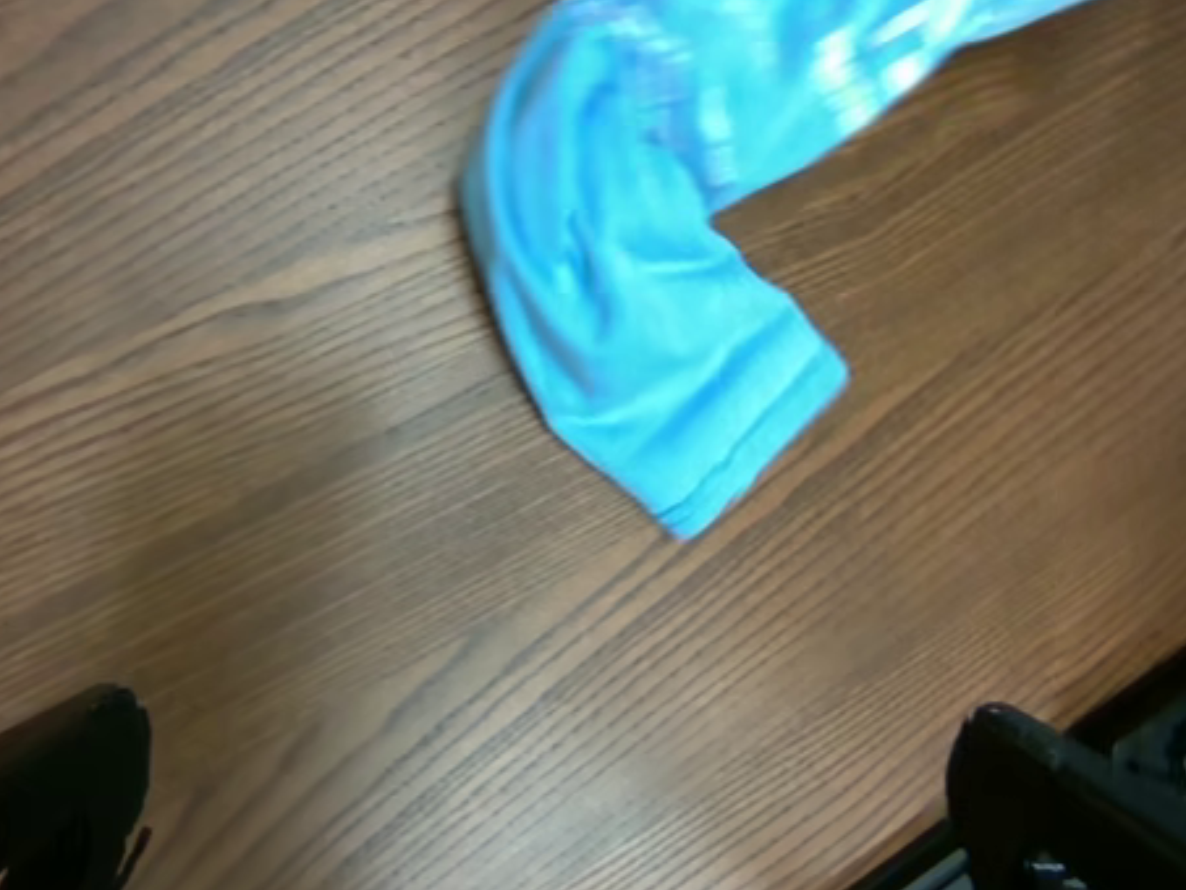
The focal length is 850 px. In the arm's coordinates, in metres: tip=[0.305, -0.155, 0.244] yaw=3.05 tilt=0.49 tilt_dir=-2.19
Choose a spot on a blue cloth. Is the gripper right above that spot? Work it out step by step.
Blue cloth: pixel (713, 64)
Going straight down, the gripper lands at: (386, 492)
Error right in the image ≈ 0.129 m
Error up in the image ≈ 0.177 m
Image right, in the arm's axes = (cos(yaw), sin(yaw)) = (cos(3.05), sin(3.05)) = (-0.996, 0.091)
Image up, in the arm's axes = (-sin(yaw), cos(yaw)) = (-0.091, -0.996)
Move = error right × image right + error up × image up = 0.129 × (-0.996, 0.091) + 0.177 × (-0.091, -0.996) = (-0.145, -0.165) m
New position = tip + move = (0.305, -0.155) + (-0.145, -0.165) = (0.160, -0.320) m
Length of the move = √((-0.145)² + (-0.165)²) = 0.220 m
Lined up (within 0.02 m)? 0.220 ≥ 0.02, so no
